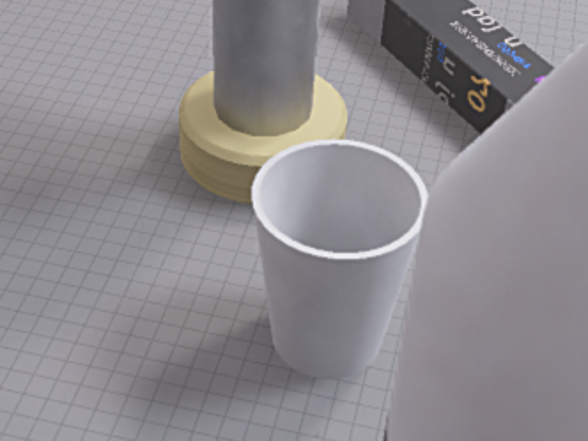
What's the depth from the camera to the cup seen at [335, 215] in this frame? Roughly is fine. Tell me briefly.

I'd say 0.51 m.

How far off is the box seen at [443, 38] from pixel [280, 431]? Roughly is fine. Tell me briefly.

Around 0.28 m.

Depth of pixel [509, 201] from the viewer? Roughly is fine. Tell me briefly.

0.22 m, roughly.

